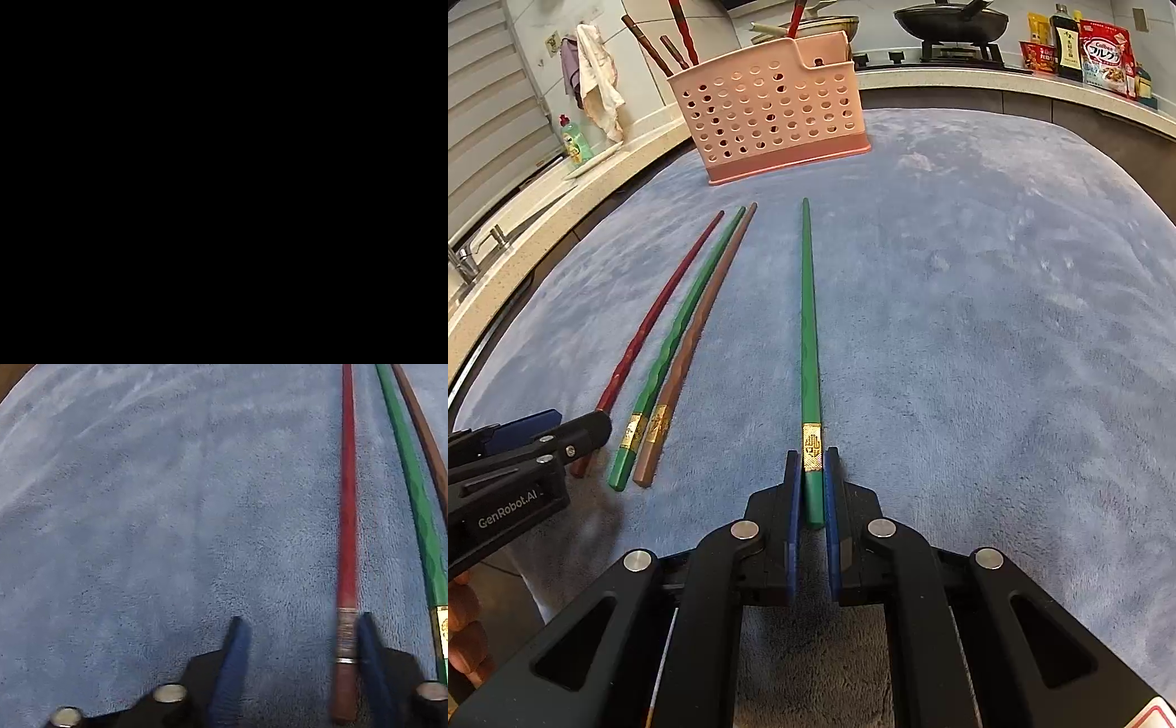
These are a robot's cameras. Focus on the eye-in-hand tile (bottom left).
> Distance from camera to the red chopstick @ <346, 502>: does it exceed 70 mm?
yes
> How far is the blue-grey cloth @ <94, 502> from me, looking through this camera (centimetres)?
16.9 cm.
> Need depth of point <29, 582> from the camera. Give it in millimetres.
Roughly 153 mm.
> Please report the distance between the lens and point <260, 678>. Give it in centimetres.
Point <260, 678> sits about 11.6 cm away.
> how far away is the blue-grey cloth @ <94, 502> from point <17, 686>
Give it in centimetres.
approx 9.4 cm
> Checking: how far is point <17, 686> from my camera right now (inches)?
Close to 5.1 in.
